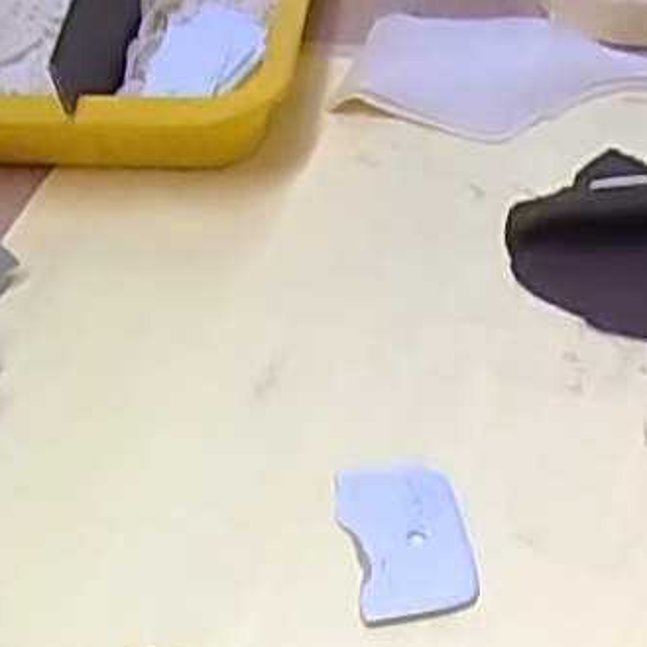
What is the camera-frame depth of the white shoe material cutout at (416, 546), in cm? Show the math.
Edges: (388, 466), (425, 618)
True size across the view ≈ 4.8 cm
Apparent size = √((425 - 388)² + (618 - 466)²) = 156 px
Focal length ≈ 1100 px
Depth = focal length · true size / apparent size = 1100 · 4.8 / 156 = 33.8 cm
